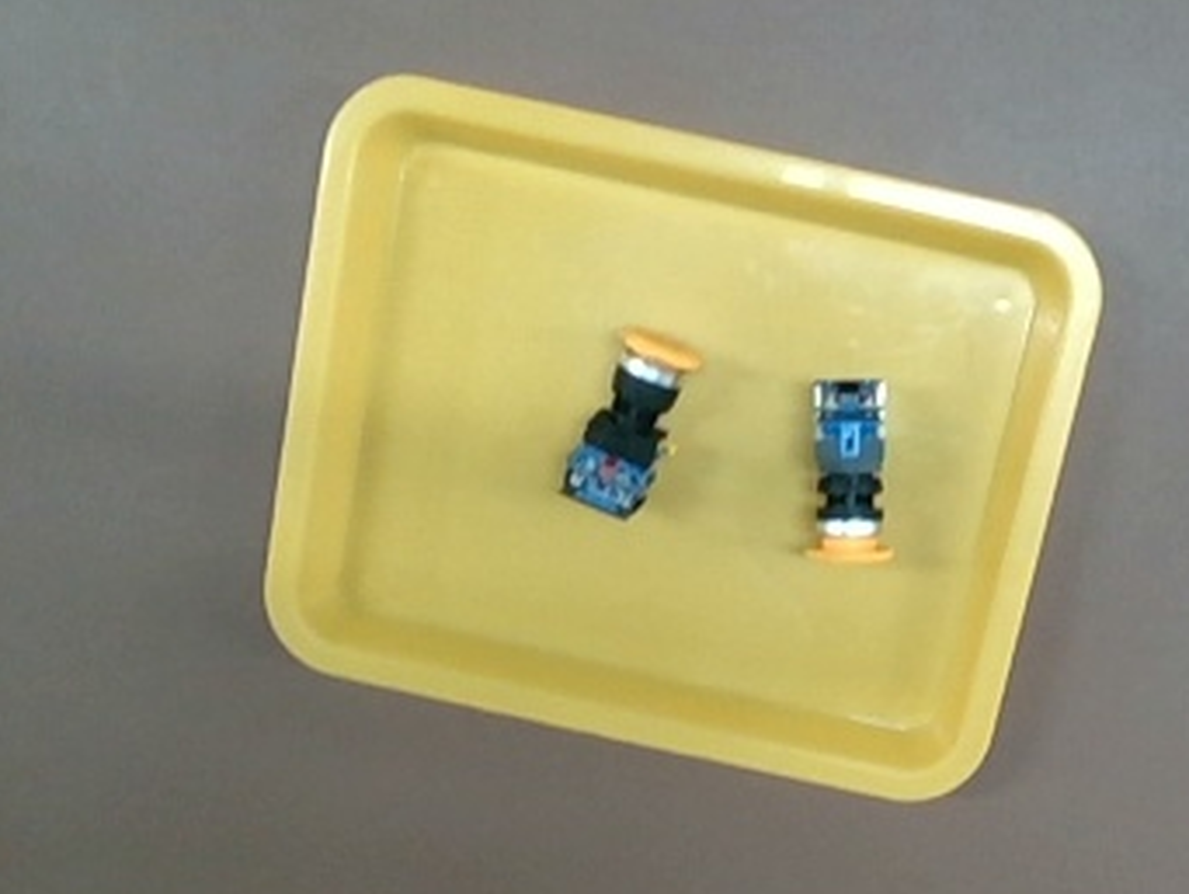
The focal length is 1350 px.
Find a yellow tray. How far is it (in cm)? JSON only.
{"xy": [498, 231], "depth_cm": 59.0}
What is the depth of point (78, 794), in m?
0.654
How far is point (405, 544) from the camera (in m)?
0.620
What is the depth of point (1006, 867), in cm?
63.3
